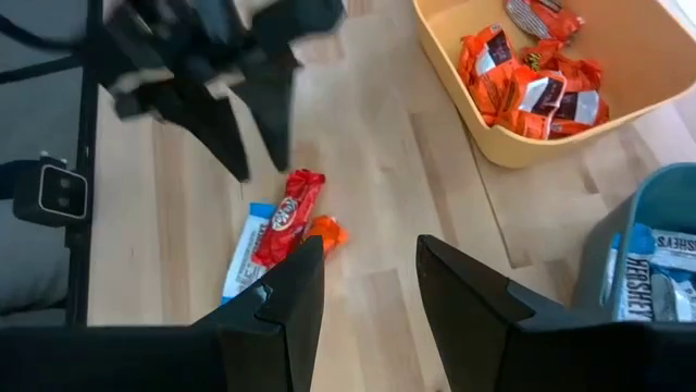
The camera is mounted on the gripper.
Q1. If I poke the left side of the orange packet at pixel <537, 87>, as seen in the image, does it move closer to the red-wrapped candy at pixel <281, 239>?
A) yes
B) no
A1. B

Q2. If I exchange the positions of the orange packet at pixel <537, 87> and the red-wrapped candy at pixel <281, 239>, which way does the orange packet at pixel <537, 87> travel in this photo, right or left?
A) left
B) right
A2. A

